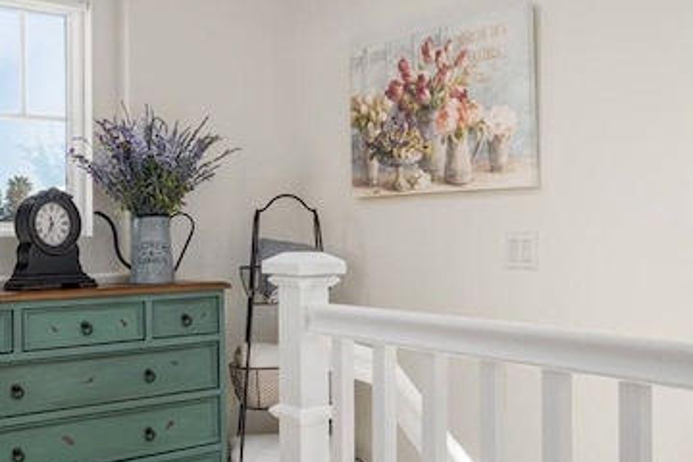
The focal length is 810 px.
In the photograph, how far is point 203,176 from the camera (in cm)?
309

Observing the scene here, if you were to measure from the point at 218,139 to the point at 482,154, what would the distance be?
3.60ft

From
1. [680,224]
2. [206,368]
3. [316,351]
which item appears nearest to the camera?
[316,351]

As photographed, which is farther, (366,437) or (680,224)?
(366,437)

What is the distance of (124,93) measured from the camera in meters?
3.13

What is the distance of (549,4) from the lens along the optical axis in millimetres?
2701

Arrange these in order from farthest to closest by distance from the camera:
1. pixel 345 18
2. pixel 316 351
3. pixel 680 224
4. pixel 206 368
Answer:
pixel 345 18
pixel 206 368
pixel 680 224
pixel 316 351

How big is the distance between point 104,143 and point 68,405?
97 centimetres

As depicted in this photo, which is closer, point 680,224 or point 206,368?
point 680,224

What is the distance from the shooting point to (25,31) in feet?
9.78

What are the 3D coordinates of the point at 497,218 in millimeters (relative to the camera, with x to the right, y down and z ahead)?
(515, -43, 2843)

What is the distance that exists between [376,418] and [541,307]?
1425 mm

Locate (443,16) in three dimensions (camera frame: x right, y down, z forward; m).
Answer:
(0.35, -0.78, 3.00)

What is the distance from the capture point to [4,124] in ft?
9.53

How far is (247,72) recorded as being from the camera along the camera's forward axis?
3.51 meters

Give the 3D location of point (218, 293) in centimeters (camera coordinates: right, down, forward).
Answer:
(-47, 23, 296)

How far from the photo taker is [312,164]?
141 inches

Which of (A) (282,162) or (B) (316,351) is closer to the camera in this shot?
(B) (316,351)

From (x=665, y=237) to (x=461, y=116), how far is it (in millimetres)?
844

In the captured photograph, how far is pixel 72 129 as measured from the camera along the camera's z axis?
3.07m

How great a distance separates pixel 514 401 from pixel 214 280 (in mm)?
1304

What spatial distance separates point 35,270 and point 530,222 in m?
1.65

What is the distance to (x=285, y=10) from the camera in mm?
3662
